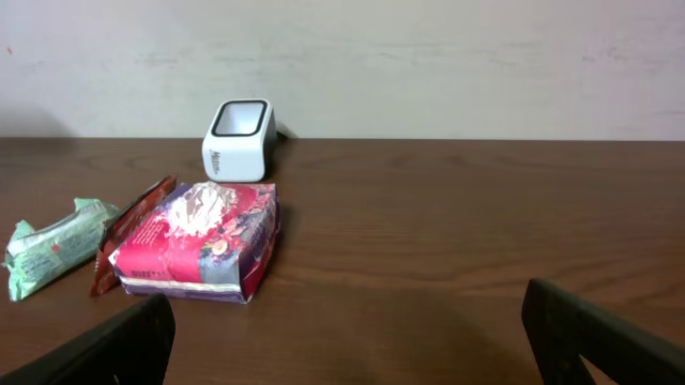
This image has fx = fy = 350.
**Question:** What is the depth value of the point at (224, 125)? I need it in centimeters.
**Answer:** 50.0 centimeters

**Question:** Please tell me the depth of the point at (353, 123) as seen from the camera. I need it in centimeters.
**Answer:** 60.6 centimeters

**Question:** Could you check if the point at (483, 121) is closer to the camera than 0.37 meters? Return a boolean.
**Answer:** False

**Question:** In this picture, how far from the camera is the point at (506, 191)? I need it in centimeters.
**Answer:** 44.9 centimeters

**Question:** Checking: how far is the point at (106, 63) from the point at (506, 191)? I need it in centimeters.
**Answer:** 68.1 centimeters

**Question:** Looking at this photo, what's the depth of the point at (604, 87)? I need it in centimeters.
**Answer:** 52.9 centimeters

